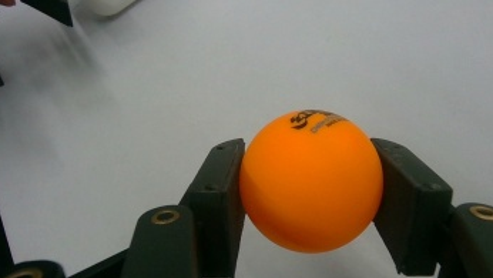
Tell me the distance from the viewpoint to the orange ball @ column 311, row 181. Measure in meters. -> ~0.080 meters
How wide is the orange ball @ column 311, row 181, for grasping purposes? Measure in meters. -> ~0.041 meters
